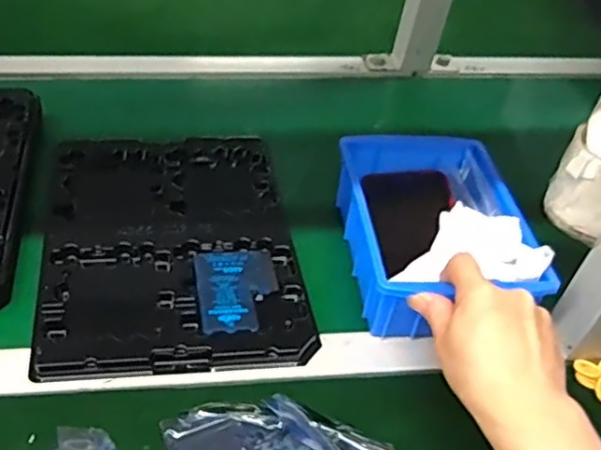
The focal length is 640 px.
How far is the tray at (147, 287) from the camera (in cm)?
56.9
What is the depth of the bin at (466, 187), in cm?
55.7
